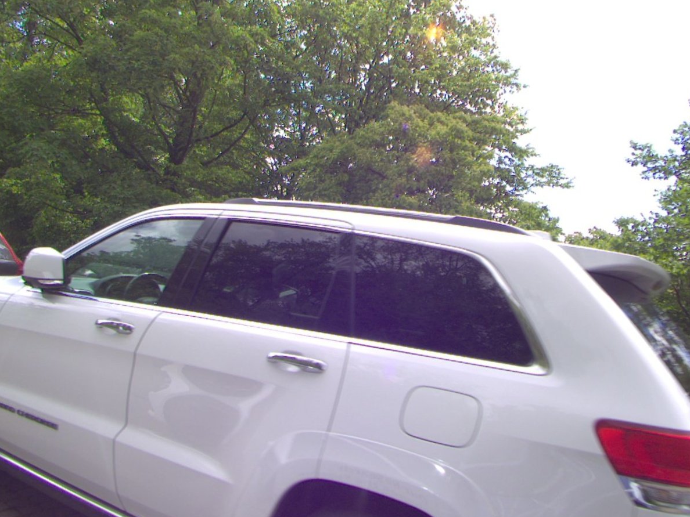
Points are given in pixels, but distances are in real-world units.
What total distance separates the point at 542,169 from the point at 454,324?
10.8 m

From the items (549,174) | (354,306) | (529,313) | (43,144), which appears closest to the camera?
(529,313)

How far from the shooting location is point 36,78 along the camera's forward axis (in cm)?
1093

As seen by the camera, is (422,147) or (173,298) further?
(422,147)

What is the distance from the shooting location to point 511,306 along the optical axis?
1757 millimetres

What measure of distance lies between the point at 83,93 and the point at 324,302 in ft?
39.4

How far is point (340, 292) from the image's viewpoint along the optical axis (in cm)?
201

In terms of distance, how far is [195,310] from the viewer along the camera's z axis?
2360 millimetres

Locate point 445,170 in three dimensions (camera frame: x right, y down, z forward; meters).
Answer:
(1.56, -1.32, 8.84)

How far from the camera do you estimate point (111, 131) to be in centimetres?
1472

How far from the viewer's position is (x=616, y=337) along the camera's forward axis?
1526mm

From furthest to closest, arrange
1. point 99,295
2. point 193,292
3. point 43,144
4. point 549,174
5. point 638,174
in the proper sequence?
point 549,174 → point 43,144 → point 638,174 → point 99,295 → point 193,292

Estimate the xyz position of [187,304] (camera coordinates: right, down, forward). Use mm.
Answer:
(-630, 183, 2356)

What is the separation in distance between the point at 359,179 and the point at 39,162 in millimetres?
5638

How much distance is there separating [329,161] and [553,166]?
4789mm

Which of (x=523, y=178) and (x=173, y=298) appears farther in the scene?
(x=523, y=178)

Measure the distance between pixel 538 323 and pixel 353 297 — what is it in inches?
25.8

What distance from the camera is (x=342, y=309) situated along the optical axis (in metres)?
2.05

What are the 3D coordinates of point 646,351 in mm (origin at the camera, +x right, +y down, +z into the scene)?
(843, 252, 1545)

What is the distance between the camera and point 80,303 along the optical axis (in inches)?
108

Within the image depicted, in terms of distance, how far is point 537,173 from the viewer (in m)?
12.0

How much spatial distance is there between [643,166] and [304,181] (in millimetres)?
5421
